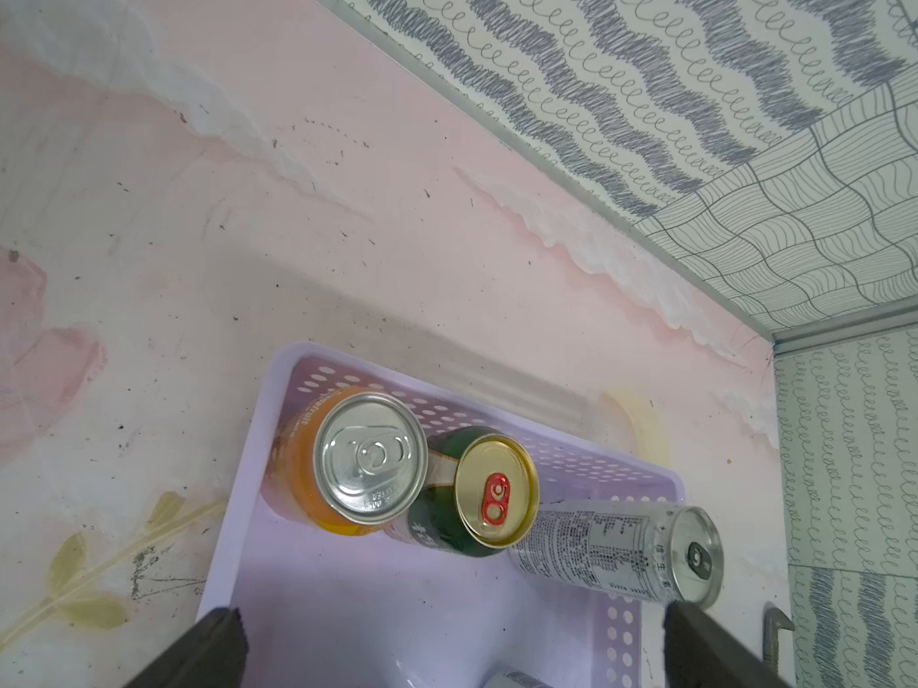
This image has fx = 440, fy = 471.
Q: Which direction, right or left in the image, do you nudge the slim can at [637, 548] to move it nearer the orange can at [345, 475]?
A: Left.
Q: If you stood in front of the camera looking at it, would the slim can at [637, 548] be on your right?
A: No.
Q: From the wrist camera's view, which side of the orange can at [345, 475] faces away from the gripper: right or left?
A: Left.
